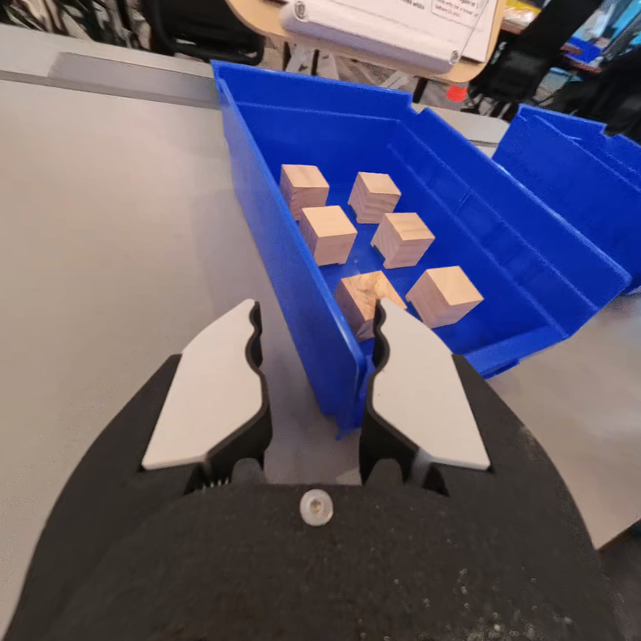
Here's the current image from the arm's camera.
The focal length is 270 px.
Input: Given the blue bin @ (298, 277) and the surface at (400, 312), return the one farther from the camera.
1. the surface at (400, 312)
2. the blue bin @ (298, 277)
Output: 2. the blue bin @ (298, 277)
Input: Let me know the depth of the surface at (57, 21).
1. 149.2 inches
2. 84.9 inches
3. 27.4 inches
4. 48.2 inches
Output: 4. 48.2 inches
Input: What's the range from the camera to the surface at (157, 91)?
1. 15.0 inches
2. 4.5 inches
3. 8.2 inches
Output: 1. 15.0 inches
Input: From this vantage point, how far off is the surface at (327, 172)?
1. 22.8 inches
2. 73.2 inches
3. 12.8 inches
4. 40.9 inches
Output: 3. 12.8 inches
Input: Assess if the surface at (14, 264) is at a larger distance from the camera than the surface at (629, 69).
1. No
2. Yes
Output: 1. No
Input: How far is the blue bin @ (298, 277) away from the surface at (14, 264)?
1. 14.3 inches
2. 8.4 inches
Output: 2. 8.4 inches
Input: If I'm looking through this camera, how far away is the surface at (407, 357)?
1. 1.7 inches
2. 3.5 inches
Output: 2. 3.5 inches
